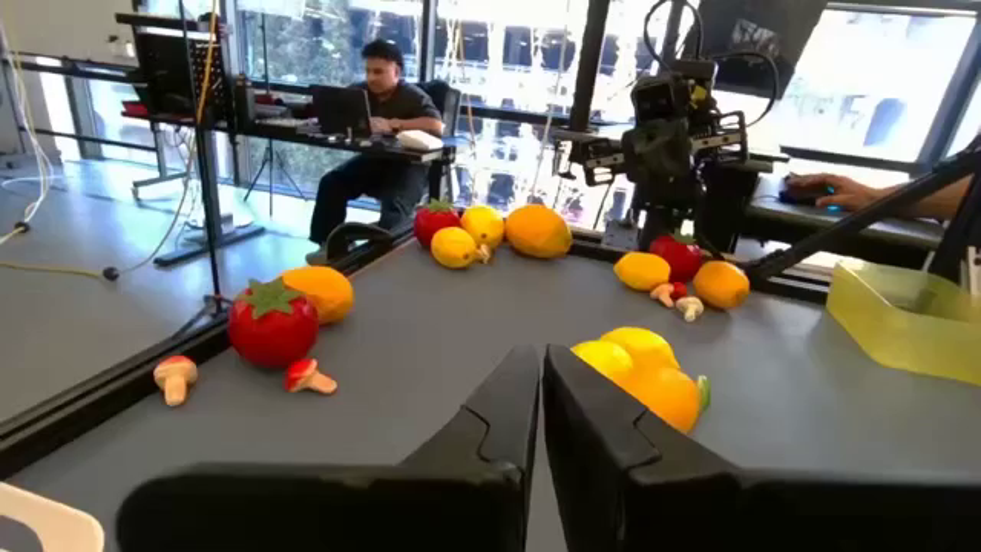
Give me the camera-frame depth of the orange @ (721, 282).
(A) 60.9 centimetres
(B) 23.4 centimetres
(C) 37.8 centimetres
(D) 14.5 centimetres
A

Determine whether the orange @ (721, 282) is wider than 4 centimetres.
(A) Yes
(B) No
A

